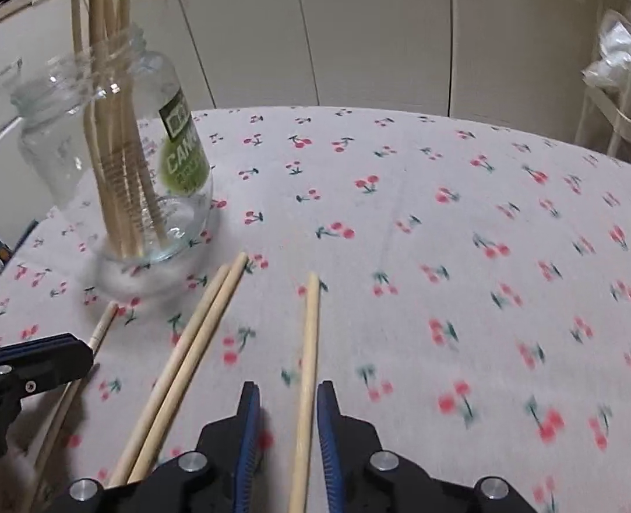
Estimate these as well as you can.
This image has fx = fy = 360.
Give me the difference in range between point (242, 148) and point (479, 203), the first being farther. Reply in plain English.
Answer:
About 6.4 centimeters further away.
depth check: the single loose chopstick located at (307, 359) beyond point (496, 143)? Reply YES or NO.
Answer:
NO
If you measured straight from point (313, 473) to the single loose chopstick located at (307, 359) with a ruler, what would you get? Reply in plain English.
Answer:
I get 4.5 centimeters.
